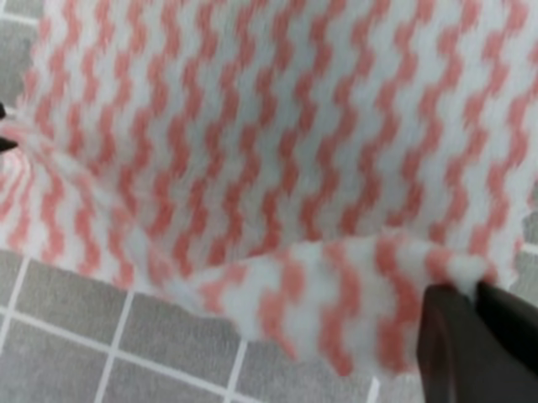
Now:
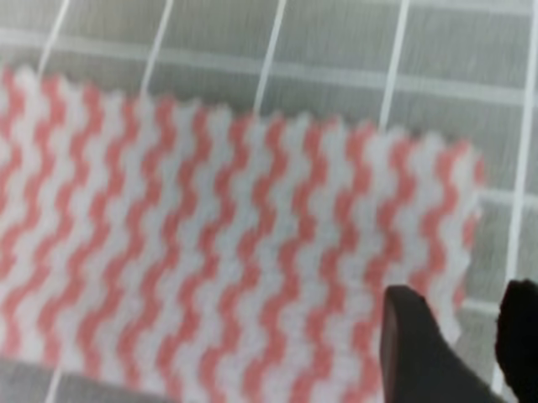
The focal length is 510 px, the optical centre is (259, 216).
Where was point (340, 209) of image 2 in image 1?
[444, 41]
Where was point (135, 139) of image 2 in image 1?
out of view
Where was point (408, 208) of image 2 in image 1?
[513, 41]
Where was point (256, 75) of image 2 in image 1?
out of view
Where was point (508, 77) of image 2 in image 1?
out of view
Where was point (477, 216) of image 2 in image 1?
out of view
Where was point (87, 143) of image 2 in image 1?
out of view
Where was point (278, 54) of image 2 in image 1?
out of view
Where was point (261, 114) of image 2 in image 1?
out of view
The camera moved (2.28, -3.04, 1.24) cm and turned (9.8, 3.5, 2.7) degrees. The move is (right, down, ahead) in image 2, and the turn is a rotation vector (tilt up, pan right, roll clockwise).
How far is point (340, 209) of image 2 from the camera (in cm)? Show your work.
Same point in image 1: (444, 41)
Lens distortion: small
With the camera's turn undone = (444, 41) rotated by (-9.8, -3.5, -2.7) degrees = (396, 129)
Shift in y = 129 - 209 = -80 px
Pixels from centre = 129 - 216 = -87 px
Depth = (focal length × move down - pixels from centre × move ahead) / shift = (510 × (-3.04) - (-87) × 1.24) / (-80) = (-1550.4 - (-107.88)) / (-80) = -1442.52 / (-80) = 18.0 cm
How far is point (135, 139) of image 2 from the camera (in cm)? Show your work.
Same point in image 1: out of view, so can't triangulate
Depth ≈ 20.2 cm
